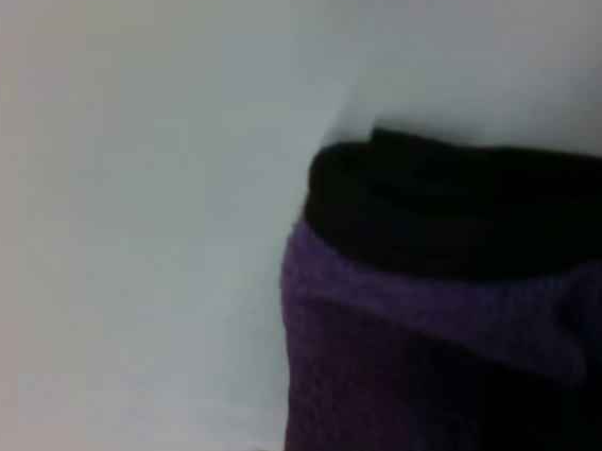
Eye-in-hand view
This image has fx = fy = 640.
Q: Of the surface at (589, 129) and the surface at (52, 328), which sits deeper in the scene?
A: the surface at (52, 328)
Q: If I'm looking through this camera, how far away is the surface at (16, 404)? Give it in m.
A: 0.153 m
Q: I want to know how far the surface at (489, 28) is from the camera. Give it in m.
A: 0.115 m
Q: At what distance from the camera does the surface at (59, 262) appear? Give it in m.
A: 0.139 m
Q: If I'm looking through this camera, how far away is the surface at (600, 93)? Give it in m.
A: 0.116 m
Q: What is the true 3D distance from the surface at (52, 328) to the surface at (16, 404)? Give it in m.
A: 0.024 m
